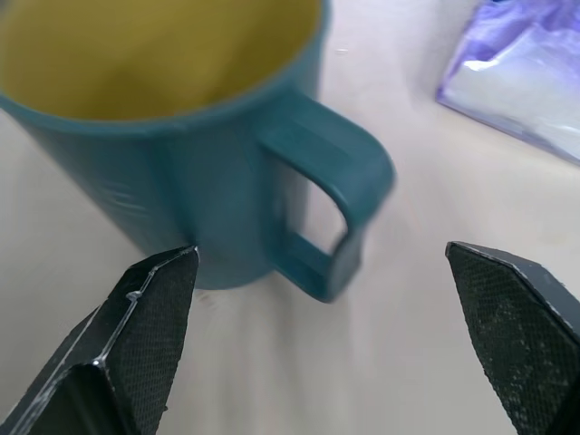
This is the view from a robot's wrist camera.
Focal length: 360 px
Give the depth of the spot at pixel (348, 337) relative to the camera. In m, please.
0.125 m
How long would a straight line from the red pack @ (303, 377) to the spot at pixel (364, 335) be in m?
I can't answer that: there isn't a red pack in the photo.
